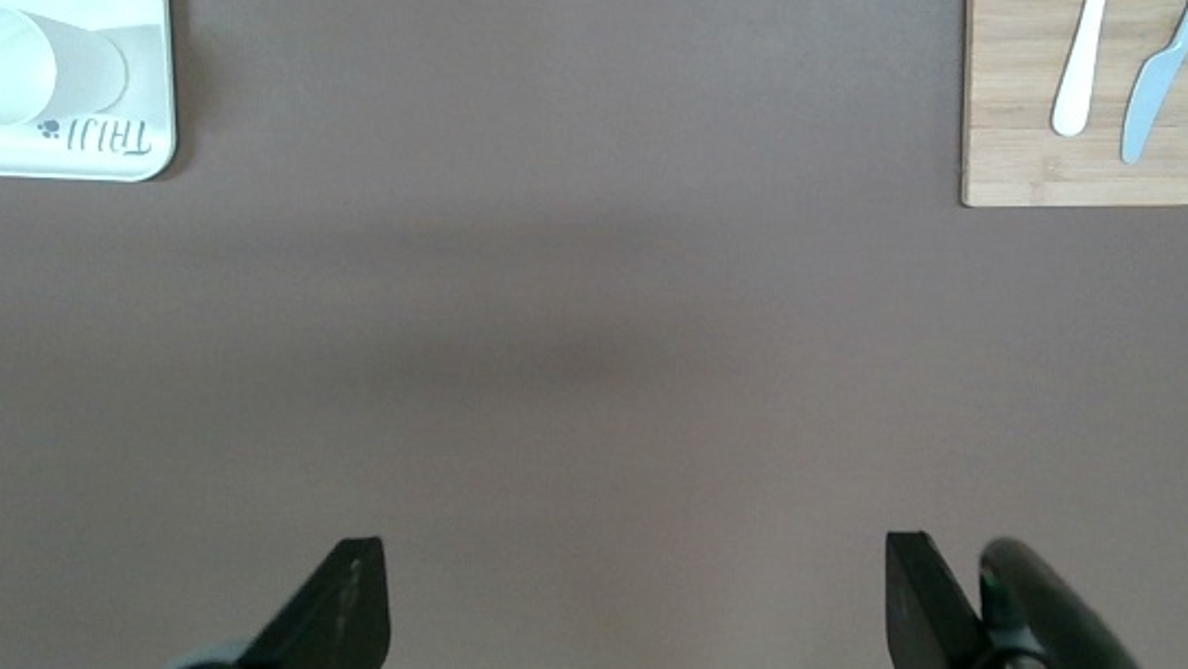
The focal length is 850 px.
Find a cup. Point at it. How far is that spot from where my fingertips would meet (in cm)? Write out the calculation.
Where the fingertips would meet: at (635, 547), depth ≈ 16.4 cm
Cup: at (51, 69), depth ≈ 52.1 cm
Ahead = object depth − fingertip depth = 52.1 − 16.4 = 35.7 cm
Right of the fingertips ≈ -38.6 cm
Down from the fingertips ≈ -16.5 cm
Distance = √(ahead² + right² + down²) = √(35.7² + (-38.6)² + (-16.5)²) = 55.1 cm
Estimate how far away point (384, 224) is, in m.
0.616
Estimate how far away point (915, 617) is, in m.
0.128
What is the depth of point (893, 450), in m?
0.633
